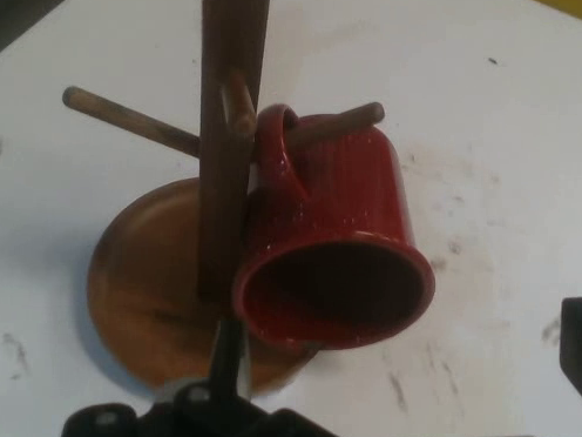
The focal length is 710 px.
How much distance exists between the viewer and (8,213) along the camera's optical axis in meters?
0.462

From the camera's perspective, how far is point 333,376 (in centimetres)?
42.5

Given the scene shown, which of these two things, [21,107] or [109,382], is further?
[21,107]

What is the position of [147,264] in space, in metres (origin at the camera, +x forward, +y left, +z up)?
(0.439, 0.089, -0.029)

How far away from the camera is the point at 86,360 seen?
0.413 m

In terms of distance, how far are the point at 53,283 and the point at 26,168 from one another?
93 millimetres

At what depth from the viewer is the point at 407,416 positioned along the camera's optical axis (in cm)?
41.6

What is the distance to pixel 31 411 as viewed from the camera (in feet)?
1.286

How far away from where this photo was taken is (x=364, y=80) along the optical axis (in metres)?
0.568

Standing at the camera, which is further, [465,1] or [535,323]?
[465,1]

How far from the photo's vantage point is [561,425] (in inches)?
16.74

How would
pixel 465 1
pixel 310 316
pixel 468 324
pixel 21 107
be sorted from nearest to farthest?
pixel 310 316
pixel 468 324
pixel 21 107
pixel 465 1

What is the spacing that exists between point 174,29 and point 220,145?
0.295 m

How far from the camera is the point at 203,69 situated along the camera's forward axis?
0.280m

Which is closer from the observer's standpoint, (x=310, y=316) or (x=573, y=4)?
(x=310, y=316)

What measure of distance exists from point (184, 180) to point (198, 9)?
0.630 ft

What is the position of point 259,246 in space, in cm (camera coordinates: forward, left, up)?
(33.7, 1.5, -1.3)

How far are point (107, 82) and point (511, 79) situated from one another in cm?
32.3

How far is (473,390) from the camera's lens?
0.431 m

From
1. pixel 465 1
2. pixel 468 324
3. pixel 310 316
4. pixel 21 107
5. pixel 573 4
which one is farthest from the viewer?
pixel 573 4

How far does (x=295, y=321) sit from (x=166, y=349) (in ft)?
0.258

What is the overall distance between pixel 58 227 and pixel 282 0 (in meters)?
0.284

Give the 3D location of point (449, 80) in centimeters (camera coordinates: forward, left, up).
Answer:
(57.8, -12.9, 11.2)
